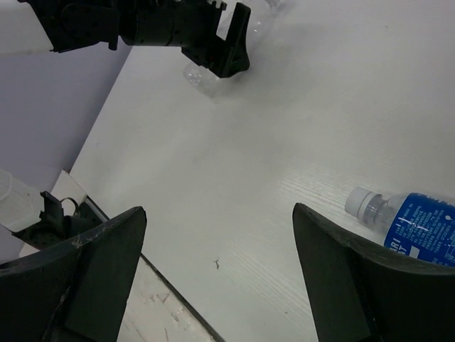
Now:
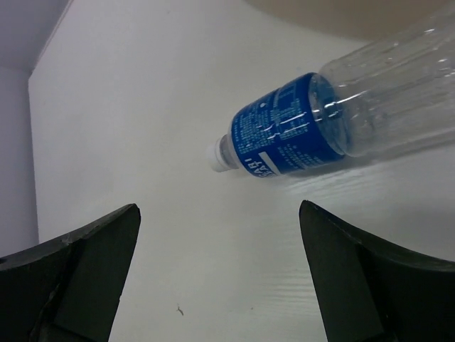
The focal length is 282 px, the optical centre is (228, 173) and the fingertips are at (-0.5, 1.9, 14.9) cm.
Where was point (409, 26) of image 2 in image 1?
out of view
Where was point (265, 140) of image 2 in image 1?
[429, 245]
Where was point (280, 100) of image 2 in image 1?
out of view
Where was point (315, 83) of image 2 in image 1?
out of view
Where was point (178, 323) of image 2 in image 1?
[211, 275]
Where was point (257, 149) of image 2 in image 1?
[414, 242]
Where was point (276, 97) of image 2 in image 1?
out of view
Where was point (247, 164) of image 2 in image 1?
[391, 241]
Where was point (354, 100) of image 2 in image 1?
out of view
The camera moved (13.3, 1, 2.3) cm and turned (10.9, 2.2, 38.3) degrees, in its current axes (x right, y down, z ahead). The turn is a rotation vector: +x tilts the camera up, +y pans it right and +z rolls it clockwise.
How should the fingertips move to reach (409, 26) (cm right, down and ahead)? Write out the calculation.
Same point in image 1: out of view, so can't triangulate
Estimated depth: about 18.4 cm
Right of the camera = (x - centre x) * depth / focal length = (409 - 228) * 18.4 / 282 = 11.8 cm
Down from the camera = (y - centre y) * depth / focal length = (26 - 173) * 18.4 / 282 = -9.6 cm
Offset = (right, down, depth) - fingertips = (11.8, -9.6, 18.4) - (-0.5, 1.9, 14.9) = (12.3, -11.5, 3.5) cm
Between the fingers? no
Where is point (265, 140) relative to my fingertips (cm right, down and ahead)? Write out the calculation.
Same point in image 1: (429, 245)
Lens distortion: small
Corrected for the turn = (429, 245) rotated by (-10.9, -2.2, -38.3) degrees = (436, 158)
Parallax in x = 436 - 265 = 171 px
Pixels from centre = 436 - 228 = 208 px
Depth = (focal length * move right - pixels from centre * move ahead) / parallax = (282 * 13.3 - 208 * 2.3) / 171 = (3750.6 - 478.4) / 171 = 3272.2 / 171 = 19.1 cm
Right of the camera = (x - centre x) * depth / focal length = (265 - 228) * 19.1 / 282 = 2.5 cm
Down from the camera = (y - centre y) * depth / focal length = (140 - 173) * 19.1 / 282 = -2.2 cm
Offset = (right, down, depth) - fingertips = (2.5, -2.2, 19.1) - (-0.5, 1.9, 14.9) = (3.0, -4.1, 4.2) cm
Between the fingers? no
